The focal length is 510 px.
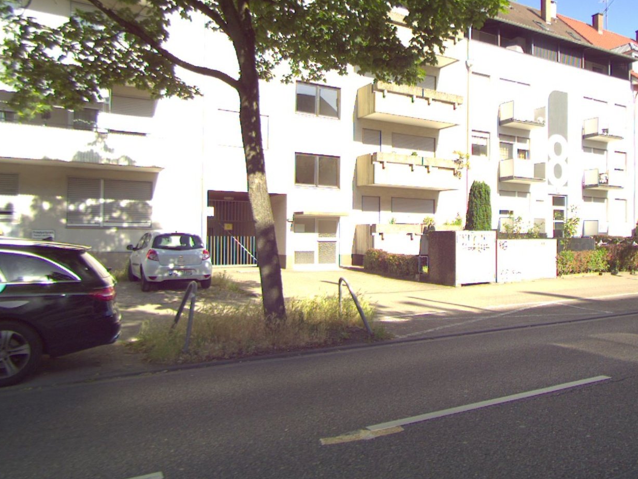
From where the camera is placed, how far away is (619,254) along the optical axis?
705 inches

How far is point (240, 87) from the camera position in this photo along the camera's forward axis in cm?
746

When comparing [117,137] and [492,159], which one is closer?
[117,137]

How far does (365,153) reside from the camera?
20557mm

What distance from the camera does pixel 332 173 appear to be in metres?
21.6

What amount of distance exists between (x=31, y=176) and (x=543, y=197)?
75.9 feet

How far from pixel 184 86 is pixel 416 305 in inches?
232

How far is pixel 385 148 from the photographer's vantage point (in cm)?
2223

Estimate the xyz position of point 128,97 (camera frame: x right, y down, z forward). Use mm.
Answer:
(-6305, -4577, 17601)

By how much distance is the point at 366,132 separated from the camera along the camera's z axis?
21.7 m

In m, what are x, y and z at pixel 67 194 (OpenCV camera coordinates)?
(-7.90, -1.40, 17.00)

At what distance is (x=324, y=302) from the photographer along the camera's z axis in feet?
27.3

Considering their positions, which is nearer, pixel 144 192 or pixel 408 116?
pixel 144 192

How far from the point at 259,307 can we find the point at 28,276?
10.3ft

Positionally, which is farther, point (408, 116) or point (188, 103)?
point (408, 116)

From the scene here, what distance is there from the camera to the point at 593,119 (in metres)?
26.9

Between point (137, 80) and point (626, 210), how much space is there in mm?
30043

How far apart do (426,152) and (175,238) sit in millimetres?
11836

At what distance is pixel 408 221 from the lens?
20.7 metres

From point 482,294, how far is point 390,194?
1105 cm

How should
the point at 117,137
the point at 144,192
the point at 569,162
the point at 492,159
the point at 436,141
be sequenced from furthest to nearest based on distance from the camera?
the point at 569,162, the point at 492,159, the point at 436,141, the point at 144,192, the point at 117,137

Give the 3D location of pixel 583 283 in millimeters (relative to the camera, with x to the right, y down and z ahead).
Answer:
(7530, 1196, 13846)

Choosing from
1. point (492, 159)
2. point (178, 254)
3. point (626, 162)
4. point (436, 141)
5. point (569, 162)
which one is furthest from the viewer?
point (626, 162)
